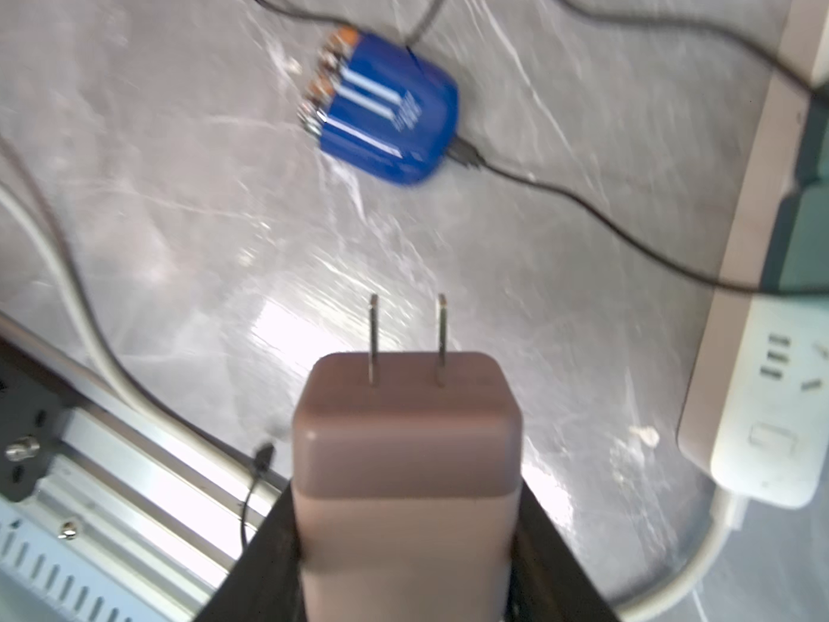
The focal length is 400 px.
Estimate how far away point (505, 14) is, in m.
0.199
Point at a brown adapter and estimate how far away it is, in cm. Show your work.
Pixel: (404, 423)
Opposite edges: (293, 459), (520, 459)
Apparent span = 520 - 293 = 227 px
Real span: about 4.0 cm
Distance from the camera = focal length * real span / apparent span = 400 * 4.0 / 227 = 7.0 cm
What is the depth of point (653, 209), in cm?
19.1
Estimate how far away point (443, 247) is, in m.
0.205
